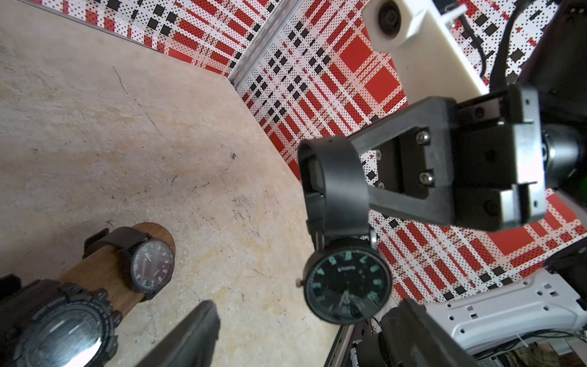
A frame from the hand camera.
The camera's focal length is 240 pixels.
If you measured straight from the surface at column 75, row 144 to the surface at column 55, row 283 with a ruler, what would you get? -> Close to 23.0 cm.
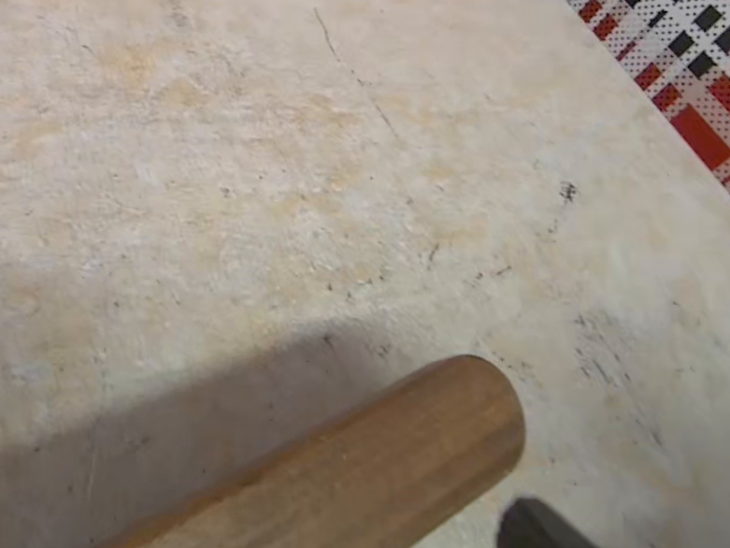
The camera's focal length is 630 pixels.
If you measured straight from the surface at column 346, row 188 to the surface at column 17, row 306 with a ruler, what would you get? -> Close to 23.9 cm.
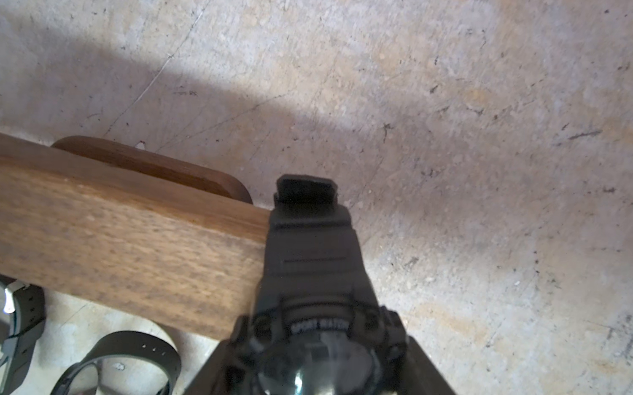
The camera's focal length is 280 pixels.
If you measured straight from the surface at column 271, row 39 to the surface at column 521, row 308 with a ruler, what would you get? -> Close to 22.0 cm.
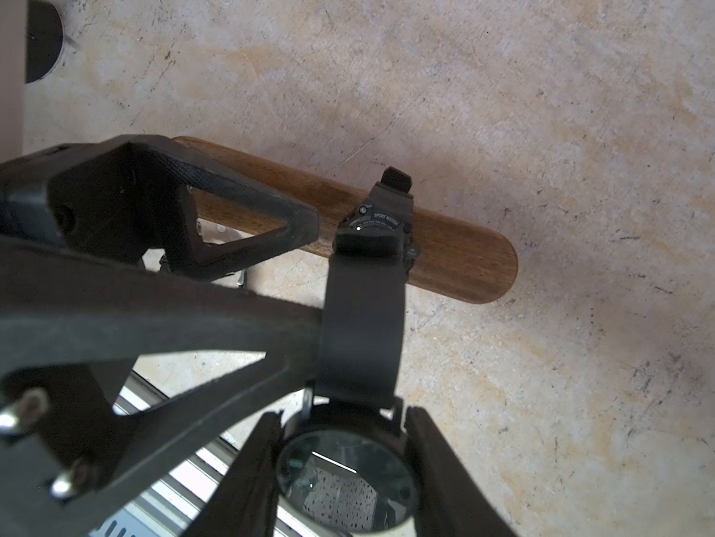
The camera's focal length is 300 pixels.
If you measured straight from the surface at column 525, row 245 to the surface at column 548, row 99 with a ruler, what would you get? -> Close to 13.0 cm.
